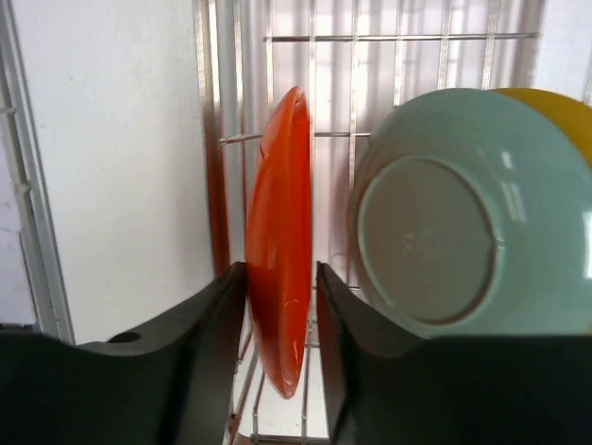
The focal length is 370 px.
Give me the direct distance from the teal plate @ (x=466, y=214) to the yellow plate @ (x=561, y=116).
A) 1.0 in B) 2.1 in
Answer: B
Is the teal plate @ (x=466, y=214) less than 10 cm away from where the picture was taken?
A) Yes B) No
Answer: B
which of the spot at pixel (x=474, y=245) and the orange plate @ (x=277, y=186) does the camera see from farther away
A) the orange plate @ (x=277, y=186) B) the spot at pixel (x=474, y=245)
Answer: B
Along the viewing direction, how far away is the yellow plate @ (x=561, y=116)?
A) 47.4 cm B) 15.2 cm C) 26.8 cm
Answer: B
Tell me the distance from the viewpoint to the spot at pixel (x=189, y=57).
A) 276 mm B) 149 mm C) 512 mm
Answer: A
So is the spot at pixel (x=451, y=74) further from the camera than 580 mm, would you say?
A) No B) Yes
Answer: A
